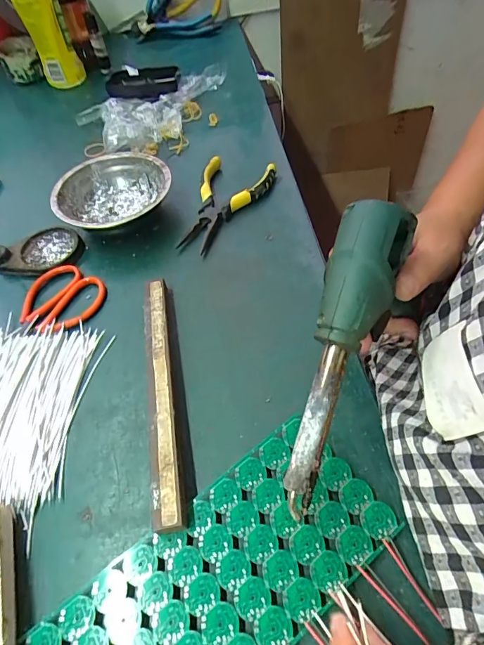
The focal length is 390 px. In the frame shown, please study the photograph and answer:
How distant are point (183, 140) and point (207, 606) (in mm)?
480

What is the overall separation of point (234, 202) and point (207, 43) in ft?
0.969

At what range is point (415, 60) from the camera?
76.8 centimetres

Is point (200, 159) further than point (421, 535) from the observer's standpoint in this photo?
Yes

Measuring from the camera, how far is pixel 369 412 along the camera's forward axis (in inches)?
11.78

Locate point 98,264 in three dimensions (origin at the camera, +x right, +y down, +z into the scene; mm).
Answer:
(-151, -61, 415)

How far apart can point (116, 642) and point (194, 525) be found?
0.073m

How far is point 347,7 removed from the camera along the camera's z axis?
2.267 ft

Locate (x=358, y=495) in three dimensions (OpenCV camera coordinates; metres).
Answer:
(0.076, 0.114, 0.259)

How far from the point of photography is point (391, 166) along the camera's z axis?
94.1 cm

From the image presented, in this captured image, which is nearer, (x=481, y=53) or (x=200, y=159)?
(x=200, y=159)

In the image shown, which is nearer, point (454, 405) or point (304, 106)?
point (454, 405)

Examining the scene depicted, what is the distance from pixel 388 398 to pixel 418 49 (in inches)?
30.57

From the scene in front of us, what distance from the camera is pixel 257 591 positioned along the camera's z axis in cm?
23.4

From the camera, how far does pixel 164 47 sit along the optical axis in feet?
1.773

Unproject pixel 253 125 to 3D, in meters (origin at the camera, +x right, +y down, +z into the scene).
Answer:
(0.015, -0.262, 0.522)

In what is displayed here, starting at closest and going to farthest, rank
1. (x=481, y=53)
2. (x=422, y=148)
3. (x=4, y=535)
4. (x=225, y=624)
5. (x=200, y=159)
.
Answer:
(x=225, y=624) → (x=4, y=535) → (x=200, y=159) → (x=481, y=53) → (x=422, y=148)

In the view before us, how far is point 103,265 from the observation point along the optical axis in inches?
16.27

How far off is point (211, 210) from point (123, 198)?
0.098 metres

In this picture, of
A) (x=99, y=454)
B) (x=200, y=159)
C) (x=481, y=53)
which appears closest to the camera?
(x=99, y=454)

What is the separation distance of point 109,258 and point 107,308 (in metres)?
0.066

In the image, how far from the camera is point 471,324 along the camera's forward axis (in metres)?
0.203

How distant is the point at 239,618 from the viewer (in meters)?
0.228
